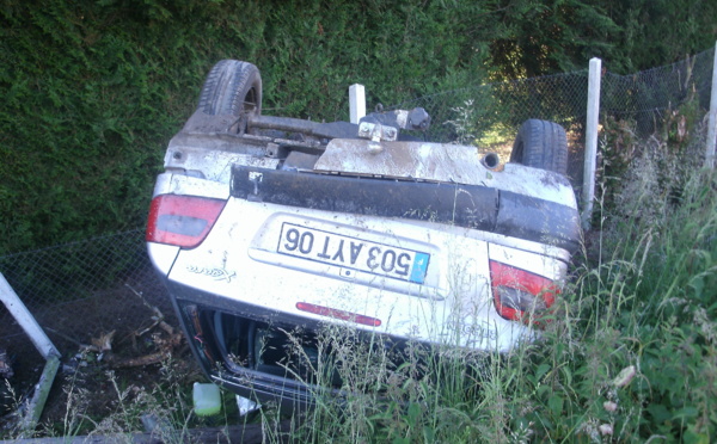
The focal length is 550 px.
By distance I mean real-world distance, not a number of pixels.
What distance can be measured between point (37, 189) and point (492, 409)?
4.24 m

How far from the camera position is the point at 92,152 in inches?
191

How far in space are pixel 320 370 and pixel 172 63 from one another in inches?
151

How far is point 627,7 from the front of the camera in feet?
25.8

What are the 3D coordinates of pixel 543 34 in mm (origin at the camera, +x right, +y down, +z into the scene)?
(2612, -2663, 7816)

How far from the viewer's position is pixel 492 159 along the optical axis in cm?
272

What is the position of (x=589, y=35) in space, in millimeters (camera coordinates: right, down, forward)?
(3246, -2625, 7754)

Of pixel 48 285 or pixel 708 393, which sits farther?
pixel 48 285

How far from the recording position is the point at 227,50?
5480 millimetres

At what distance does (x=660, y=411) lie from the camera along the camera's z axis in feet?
7.04

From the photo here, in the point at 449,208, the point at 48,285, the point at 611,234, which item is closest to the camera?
the point at 449,208

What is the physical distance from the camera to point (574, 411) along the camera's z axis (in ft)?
7.58

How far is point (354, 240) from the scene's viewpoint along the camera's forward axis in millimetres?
2479

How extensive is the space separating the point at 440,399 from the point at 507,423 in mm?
322

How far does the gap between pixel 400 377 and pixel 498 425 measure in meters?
0.48

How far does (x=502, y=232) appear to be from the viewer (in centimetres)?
244

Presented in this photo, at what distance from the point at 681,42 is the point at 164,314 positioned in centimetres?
804

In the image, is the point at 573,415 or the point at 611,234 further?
the point at 611,234

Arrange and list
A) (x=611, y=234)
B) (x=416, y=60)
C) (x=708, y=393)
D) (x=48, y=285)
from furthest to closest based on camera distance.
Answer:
(x=416, y=60) > (x=48, y=285) > (x=611, y=234) > (x=708, y=393)

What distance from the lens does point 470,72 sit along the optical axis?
24.0ft

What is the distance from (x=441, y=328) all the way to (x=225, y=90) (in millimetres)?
2081

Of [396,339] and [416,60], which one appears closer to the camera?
[396,339]

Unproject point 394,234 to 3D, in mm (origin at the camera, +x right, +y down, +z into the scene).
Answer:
(163, 56, 2465)
